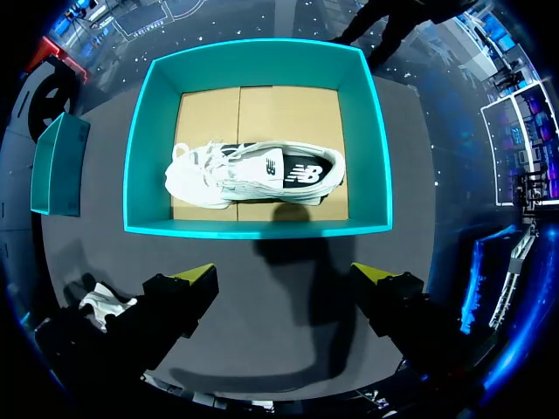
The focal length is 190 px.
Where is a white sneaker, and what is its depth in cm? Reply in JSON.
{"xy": [214, 175], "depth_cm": 23.8}
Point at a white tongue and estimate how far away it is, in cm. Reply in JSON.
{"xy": [263, 165], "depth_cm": 24.0}
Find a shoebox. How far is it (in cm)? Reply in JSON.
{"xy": [249, 91], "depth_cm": 33.9}
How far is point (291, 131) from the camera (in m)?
0.342
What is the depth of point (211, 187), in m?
0.254
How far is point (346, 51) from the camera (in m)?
0.219
